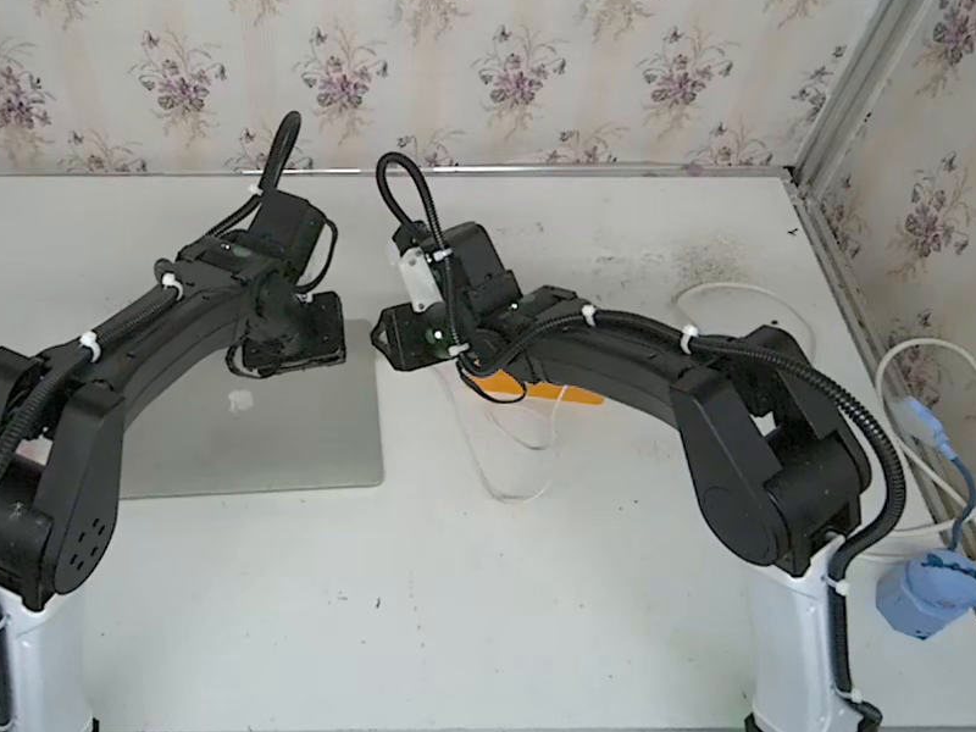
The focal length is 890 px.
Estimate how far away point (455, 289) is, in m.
0.79
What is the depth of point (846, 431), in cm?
56.2
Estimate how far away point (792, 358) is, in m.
0.57
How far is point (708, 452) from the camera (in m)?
0.55
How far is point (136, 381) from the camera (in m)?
0.56
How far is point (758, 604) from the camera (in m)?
0.61
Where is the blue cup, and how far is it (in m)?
(920, 595), 0.803 m
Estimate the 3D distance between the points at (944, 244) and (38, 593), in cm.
100.7
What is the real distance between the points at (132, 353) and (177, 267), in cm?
12.3
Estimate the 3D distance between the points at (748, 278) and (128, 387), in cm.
84.3
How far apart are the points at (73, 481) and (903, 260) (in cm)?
100.9
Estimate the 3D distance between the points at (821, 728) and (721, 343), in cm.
28.5
